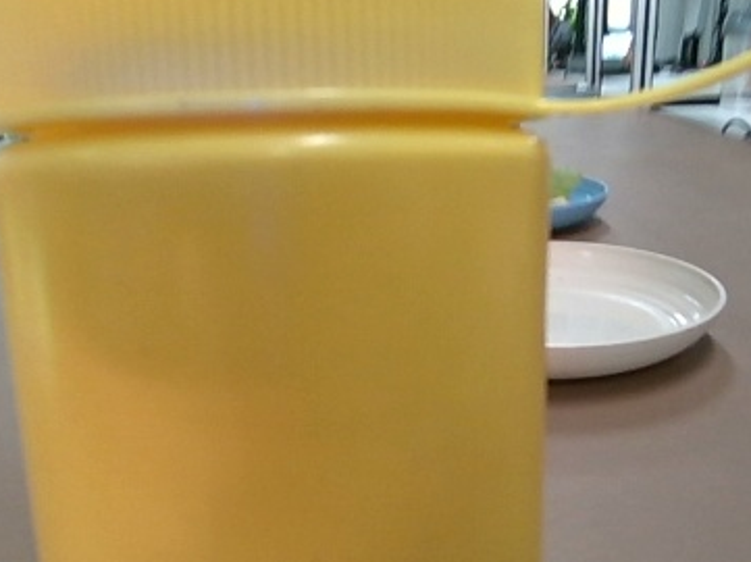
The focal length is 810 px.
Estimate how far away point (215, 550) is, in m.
0.07
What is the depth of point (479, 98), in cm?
7.2
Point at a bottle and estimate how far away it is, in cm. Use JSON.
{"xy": [273, 402], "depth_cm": 6.8}
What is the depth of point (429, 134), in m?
0.07
